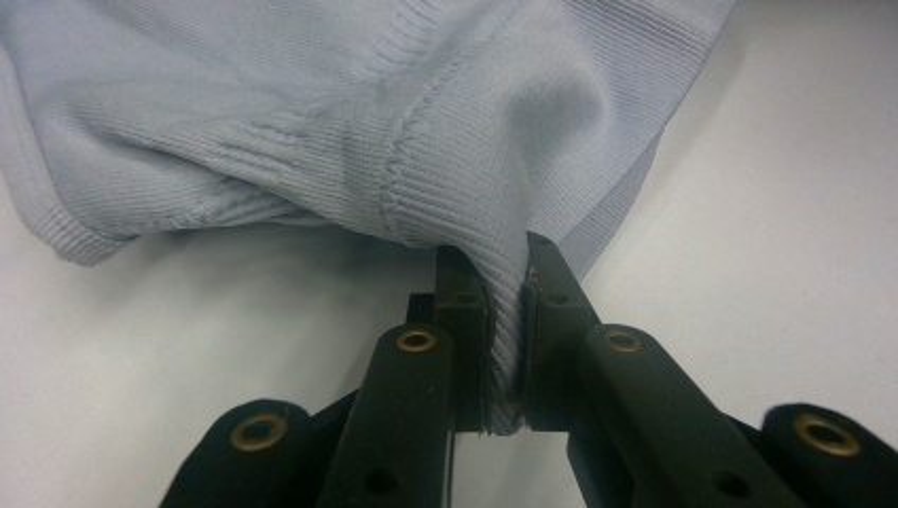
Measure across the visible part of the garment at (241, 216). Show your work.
True size ≈ 15.1 cm
Edges: (22, 216), (623, 216)
Size in pixels = 623 − 22 = 601 px
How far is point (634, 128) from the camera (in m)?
0.134
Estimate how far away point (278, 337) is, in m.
0.133
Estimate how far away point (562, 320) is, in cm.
8.0
